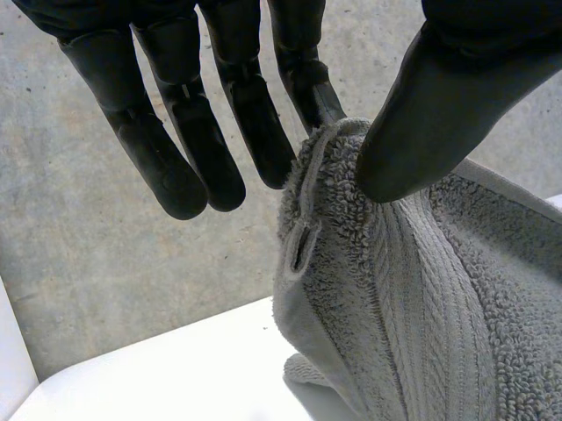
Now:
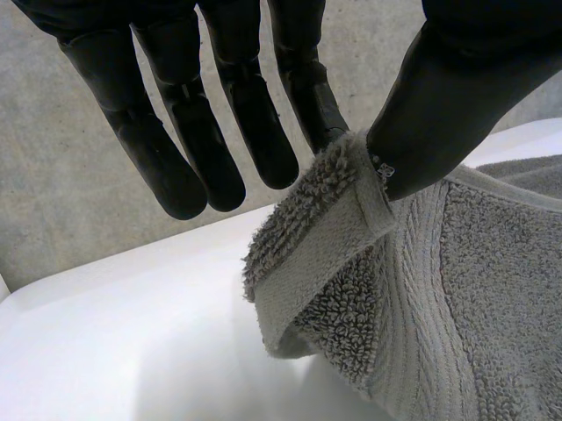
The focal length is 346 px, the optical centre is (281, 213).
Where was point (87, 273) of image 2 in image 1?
[115, 363]
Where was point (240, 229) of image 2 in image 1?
[268, 316]
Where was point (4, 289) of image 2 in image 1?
[34, 379]
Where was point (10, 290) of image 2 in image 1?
[40, 380]
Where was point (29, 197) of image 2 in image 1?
[66, 284]
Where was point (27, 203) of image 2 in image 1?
[64, 290]
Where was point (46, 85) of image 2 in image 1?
[91, 180]
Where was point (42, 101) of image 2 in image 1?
[86, 195]
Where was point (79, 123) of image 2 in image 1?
[117, 213]
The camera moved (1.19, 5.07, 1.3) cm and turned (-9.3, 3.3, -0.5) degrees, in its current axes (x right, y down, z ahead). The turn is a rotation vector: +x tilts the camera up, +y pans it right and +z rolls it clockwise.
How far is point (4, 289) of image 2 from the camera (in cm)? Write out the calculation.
Same point in image 1: (34, 379)
Lens distortion: small
With the camera's turn undone = (34, 379) rotated by (9.3, -3.3, 0.5) degrees = (18, 318)
Parallax in y = 318 − 289 = 29 px
Pixels from centre = 318 − 213 = 105 px
Depth = (focal length × move down − pixels from centre × move ahead) ÷ parallax = (346 × 5.07 − 105 × 1.3) ÷ 29 = (1754.22 − 136.5) ÷ 29 = 1617.72 ÷ 29 = 55.8 cm
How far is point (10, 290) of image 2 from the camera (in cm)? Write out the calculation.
Same point in image 1: (40, 380)
Lens distortion: small
With the camera's turn undone = (40, 380) rotated by (9.3, -3.3, 0.5) degrees = (24, 318)
Parallax in y = 318 − 290 = 28 px
Pixels from centre = 318 − 213 = 105 px
Depth = (focal length × move down − pixels from centre × move ahead) ÷ parallax = (346 × 5.07 − 105 × 1.3) ÷ 28 = (1754.22 − 136.5) ÷ 28 = 1617.72 ÷ 28 = 57.8 cm
